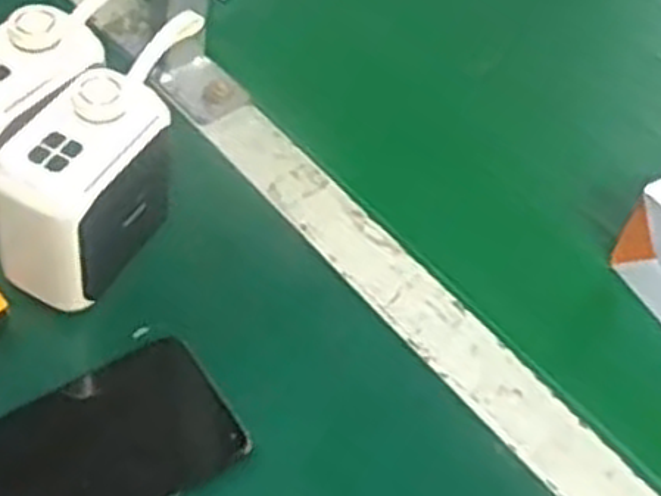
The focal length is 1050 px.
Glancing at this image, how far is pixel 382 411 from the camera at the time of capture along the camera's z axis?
1.702ft

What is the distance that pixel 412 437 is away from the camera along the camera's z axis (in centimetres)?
51.2

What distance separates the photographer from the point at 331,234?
575 millimetres

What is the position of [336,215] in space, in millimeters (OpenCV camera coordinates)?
(2, -19, 583)

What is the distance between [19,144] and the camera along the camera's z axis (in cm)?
47.0

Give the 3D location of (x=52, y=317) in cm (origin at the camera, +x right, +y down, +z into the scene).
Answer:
(-13.9, 3.4, 51.8)

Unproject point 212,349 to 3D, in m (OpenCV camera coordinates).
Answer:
(-0.060, 0.049, 0.526)

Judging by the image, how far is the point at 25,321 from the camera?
0.516 meters

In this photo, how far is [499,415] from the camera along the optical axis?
51.9 centimetres

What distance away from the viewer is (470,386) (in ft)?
1.736

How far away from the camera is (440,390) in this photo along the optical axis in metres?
0.527

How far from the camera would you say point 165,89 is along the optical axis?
2.073 feet
